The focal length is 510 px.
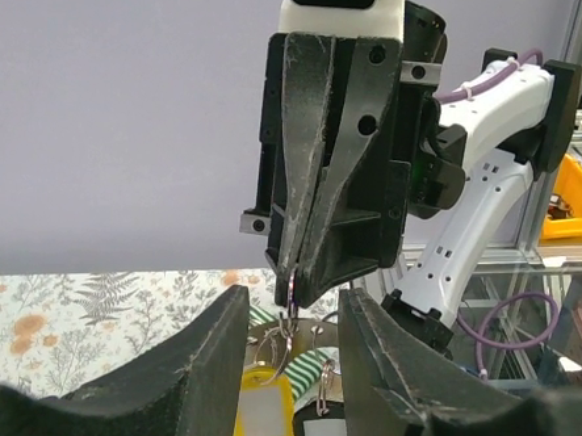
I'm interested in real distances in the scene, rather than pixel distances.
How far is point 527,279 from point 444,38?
1.981ft

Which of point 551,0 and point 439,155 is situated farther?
point 551,0

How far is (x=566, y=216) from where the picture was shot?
35.95 inches

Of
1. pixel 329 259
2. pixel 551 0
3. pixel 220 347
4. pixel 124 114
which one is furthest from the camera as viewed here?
pixel 124 114

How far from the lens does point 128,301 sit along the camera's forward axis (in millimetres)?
786

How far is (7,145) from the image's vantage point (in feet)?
2.568

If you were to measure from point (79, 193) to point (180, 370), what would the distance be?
2.670ft

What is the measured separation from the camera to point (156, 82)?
732 millimetres

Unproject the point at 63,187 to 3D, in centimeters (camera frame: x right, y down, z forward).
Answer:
(-36.2, -4.9, 82.1)

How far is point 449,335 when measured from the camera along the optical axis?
20.63 inches

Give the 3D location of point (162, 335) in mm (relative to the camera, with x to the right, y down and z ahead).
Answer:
(-182, 166, 719)

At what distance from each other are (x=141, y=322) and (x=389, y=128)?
0.615m

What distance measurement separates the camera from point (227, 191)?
2.710ft

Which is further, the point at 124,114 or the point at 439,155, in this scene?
the point at 124,114

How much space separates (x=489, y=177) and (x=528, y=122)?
2.73 inches

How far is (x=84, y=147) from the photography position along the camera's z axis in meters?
0.785

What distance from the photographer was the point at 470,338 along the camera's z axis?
691 mm

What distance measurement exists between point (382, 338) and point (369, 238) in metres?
0.130

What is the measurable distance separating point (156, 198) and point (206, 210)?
0.082 meters

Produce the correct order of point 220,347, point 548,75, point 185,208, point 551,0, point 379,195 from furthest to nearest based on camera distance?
point 185,208 > point 551,0 > point 548,75 > point 379,195 > point 220,347

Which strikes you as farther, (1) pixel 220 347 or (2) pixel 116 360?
(2) pixel 116 360

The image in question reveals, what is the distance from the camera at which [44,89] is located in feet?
2.422

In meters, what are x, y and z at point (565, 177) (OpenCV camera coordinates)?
(0.516, -0.075, 0.945)
